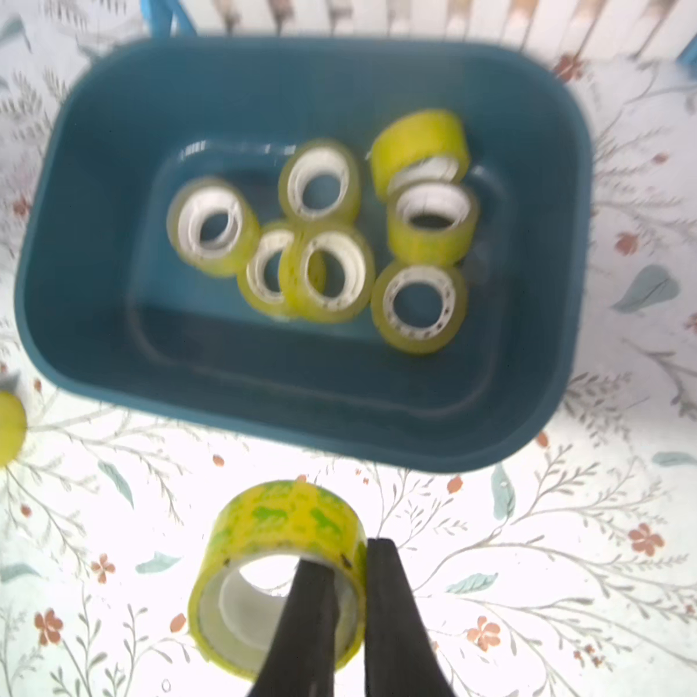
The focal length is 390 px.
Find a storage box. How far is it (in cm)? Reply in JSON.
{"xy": [49, 302], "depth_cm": 19.1}
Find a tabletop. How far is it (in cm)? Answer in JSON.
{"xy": [641, 543], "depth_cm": 19.0}
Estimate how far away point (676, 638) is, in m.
0.183
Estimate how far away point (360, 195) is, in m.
0.220
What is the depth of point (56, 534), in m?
0.238
